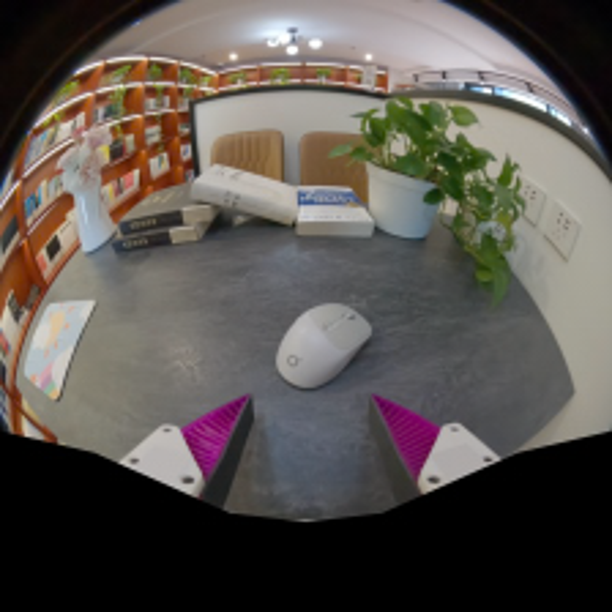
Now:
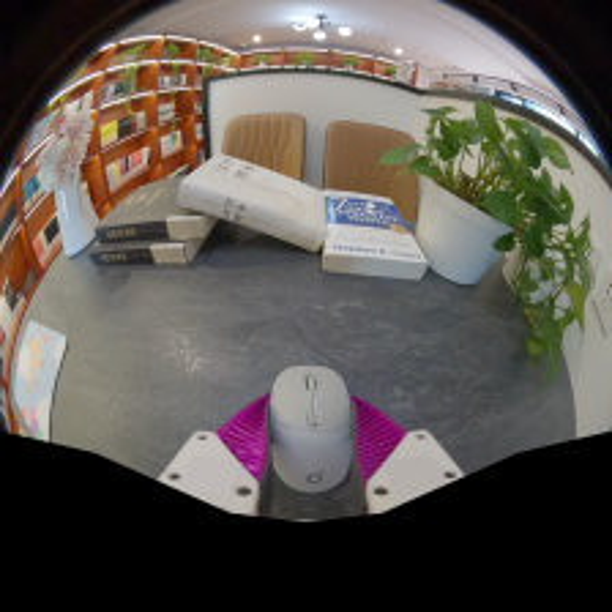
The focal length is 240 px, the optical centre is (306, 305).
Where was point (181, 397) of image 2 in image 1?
[198, 311]
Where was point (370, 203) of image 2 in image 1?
[333, 191]
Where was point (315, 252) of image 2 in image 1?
[290, 225]
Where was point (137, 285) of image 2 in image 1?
[159, 257]
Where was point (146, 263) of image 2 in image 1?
[163, 244]
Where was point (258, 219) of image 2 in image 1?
[248, 205]
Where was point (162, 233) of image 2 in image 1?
[178, 220]
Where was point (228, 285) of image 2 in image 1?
[229, 249]
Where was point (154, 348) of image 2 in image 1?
[177, 289]
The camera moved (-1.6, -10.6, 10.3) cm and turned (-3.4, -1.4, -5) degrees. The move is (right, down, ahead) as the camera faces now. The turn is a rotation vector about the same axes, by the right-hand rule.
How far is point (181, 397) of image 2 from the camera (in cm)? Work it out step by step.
Match in image 1: (198, 311)
Lens distortion: too large to triangulate
Estimated depth ≈ 18.7 cm
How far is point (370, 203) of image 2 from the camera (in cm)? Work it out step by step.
Match in image 1: (333, 191)
Lens distortion: too large to triangulate
Estimated depth ≈ 39.4 cm
